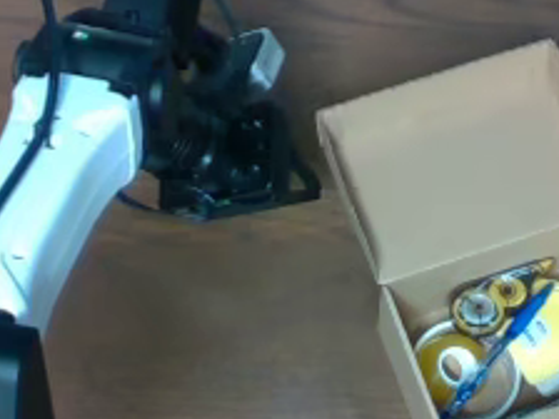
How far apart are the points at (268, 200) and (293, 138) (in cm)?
5.7
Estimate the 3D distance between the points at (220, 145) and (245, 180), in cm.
3.1
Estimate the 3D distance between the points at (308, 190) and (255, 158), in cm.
8.1
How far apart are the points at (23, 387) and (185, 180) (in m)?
0.30
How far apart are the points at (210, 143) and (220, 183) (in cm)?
3.4
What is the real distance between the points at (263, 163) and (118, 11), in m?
0.14
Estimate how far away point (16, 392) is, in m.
0.47
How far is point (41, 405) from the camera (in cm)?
50.1
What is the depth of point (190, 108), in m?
0.73
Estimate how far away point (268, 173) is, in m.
0.76
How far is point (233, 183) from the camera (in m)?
0.77
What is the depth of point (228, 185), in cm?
77.3
